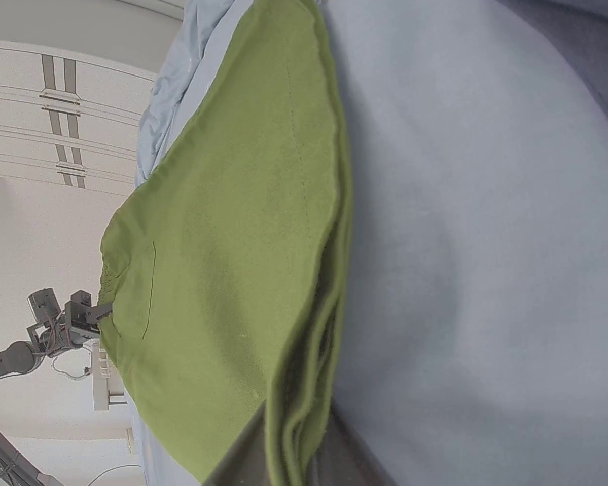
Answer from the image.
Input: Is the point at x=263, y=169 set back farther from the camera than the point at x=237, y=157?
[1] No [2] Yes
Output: 1
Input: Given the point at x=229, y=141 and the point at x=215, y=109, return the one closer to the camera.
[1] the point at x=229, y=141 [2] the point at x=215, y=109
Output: 1
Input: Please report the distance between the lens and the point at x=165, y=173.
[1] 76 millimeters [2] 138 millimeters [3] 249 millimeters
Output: 3
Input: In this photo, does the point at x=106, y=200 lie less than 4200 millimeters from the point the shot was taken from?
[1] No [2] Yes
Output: 2
